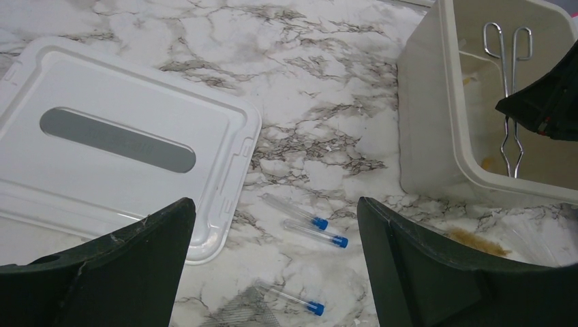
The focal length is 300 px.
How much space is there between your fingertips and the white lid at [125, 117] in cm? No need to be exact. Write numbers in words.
twenty-eight centimetres
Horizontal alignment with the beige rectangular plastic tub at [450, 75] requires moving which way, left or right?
right
